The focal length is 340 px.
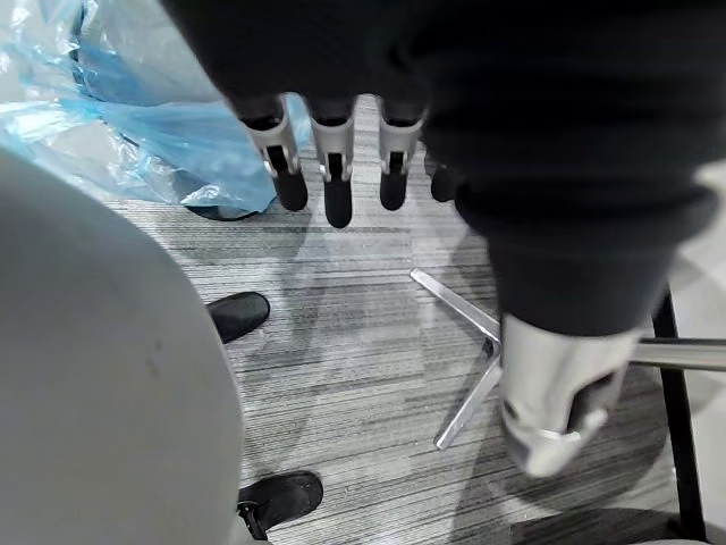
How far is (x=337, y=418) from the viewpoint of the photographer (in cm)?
57.0

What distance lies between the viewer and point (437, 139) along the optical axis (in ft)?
0.17

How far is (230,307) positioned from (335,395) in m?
0.22

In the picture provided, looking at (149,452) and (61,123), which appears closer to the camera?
(149,452)

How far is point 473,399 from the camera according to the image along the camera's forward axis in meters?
0.62

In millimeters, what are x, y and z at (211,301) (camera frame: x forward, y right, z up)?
(529, -251, -30)

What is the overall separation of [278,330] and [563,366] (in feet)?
1.75

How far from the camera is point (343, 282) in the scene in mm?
602

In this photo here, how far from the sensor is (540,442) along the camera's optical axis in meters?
0.07

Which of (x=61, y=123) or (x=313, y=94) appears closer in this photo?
(x=313, y=94)

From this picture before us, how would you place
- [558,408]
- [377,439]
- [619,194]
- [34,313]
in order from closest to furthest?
[619,194] → [558,408] → [34,313] → [377,439]

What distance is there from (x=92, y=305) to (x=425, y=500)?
2.112ft

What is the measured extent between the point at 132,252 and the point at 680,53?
0.16 m

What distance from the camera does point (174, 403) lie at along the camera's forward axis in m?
0.13

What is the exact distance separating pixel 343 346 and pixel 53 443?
1.658ft

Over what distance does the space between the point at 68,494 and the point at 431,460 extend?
0.61m

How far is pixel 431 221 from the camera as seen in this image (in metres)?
0.67

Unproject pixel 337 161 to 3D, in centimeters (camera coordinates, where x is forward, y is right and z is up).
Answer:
(14.5, -1.5, 5.1)

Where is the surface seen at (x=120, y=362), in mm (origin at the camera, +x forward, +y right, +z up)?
(111, -82, -26)

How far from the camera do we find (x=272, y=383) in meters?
0.54

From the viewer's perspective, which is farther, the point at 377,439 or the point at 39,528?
the point at 377,439

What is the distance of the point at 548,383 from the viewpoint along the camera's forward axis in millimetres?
65

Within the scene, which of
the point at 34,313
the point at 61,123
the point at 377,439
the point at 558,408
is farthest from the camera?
the point at 377,439
